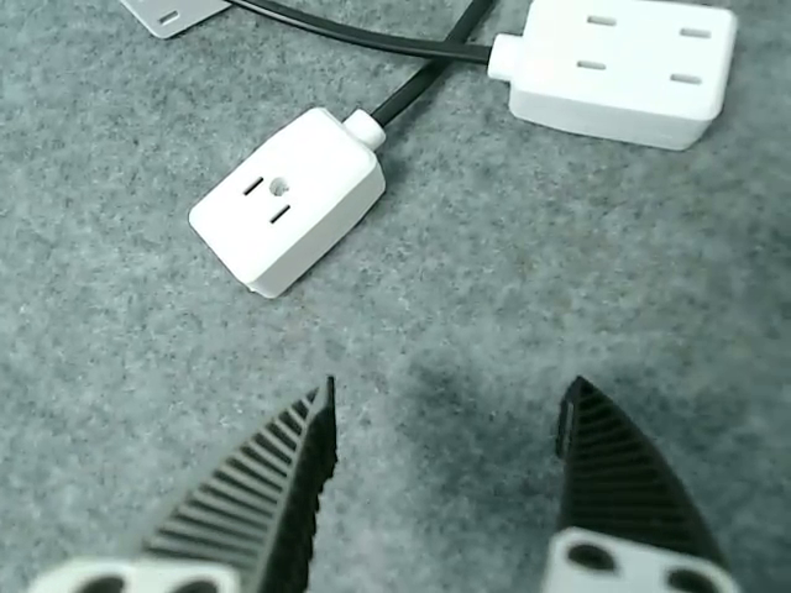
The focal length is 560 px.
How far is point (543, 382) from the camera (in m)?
0.144
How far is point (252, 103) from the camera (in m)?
0.182
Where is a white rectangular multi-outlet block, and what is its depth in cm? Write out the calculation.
Pixel: (627, 71)
Endpoints: (495, 45), (725, 84)
Size in pixels = √((725 − 495)² + (84 − 45)²) = 233 px
True size ≈ 5.6 cm
Depth = focal length × true size / size in pixels = 560 × 5.6 / 233 = 13.5 cm
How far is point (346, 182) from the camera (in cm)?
14.8
